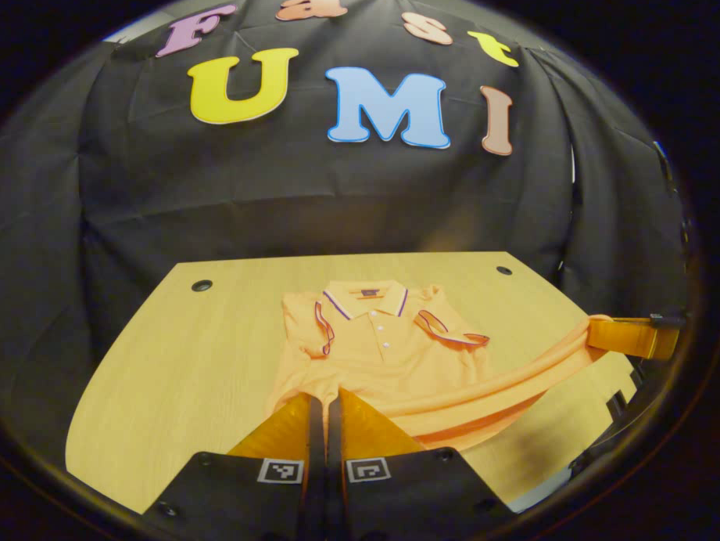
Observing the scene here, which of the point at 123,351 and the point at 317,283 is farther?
the point at 317,283

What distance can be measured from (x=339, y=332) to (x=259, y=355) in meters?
0.149

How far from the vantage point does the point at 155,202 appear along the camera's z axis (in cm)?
58.6

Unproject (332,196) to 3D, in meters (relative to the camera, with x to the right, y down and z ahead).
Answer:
(-0.075, -0.244, 0.699)

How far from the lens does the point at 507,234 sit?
0.812 metres

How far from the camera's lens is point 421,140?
2.110 ft

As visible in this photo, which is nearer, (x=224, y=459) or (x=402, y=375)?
(x=224, y=459)

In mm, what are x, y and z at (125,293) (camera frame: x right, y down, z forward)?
(-954, 100, 685)

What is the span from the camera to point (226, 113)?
0.525 m

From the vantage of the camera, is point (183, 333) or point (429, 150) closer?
point (183, 333)

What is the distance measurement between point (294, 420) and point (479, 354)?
37.3 cm

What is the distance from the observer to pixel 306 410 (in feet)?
0.377

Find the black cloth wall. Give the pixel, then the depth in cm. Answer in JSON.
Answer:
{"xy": [292, 187], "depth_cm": 66.8}

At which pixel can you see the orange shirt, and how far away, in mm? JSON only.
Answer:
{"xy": [382, 355], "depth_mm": 386}

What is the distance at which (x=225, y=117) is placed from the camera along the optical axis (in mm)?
530

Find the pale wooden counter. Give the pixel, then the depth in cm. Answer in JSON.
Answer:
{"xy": [174, 367], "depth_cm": 29.6}

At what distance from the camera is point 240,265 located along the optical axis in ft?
2.142

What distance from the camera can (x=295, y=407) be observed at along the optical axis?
0.385 ft

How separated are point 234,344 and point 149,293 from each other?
2.254 feet

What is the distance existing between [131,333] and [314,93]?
33.14 inches
